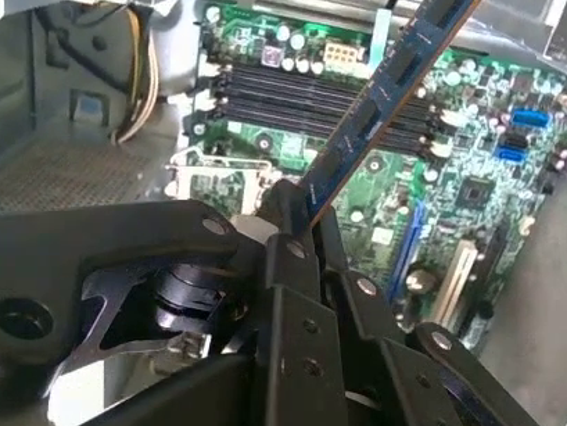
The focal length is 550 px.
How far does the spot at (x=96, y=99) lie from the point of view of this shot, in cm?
36.7 centimeters
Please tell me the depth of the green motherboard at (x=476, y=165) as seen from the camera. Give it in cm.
36.6 centimeters
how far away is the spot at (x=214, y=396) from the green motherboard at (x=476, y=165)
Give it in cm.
32.5 centimeters
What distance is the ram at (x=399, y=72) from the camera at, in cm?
14.1 centimeters
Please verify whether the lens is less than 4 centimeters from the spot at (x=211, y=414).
no
